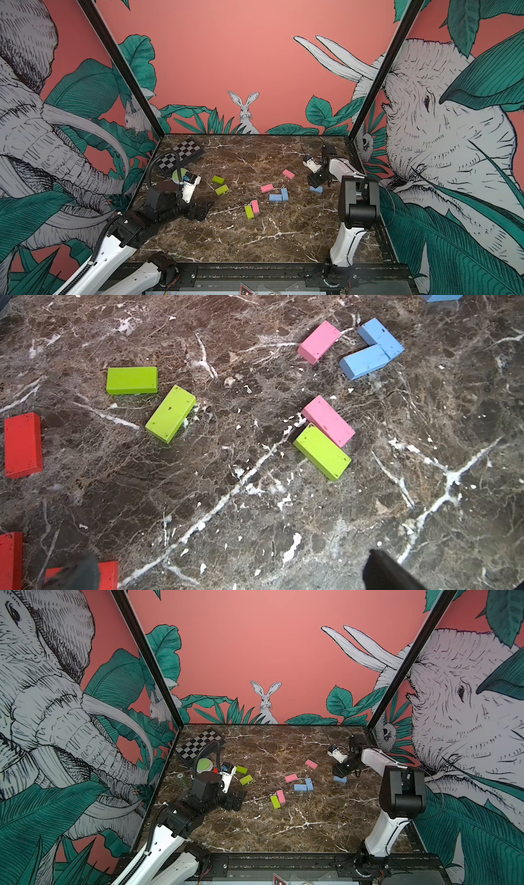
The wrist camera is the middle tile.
the red blocks near (22,445) or the table near (227,299) farther away: The table
the red blocks near (22,445) size along longest axis: 6.3 cm
d(the red blocks near (22,445), the table near (227,299)): 31.0 cm
